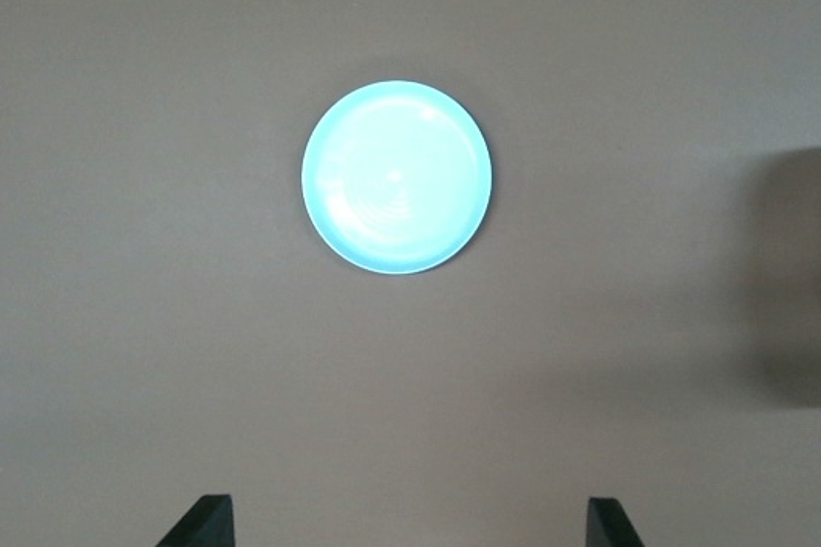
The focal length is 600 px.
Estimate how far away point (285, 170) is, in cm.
60.3
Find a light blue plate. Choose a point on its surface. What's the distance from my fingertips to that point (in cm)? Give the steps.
Where the fingertips would meet: at (409, 531), depth ≈ 16.4 cm
Light blue plate: at (396, 170), depth ≈ 59.1 cm
Ahead = object depth - fingertip depth = 59.1 - 16.4 = 42.7 cm
Right of the fingertips ≈ -3.9 cm
Down from the fingertips ≈ -19.5 cm
Straight-line distance = √(ahead² + right² + down²) = √(42.7² + (-3.9)² + (-19.5)²) = 47.1 cm
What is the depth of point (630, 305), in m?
0.601
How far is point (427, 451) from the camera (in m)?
0.625
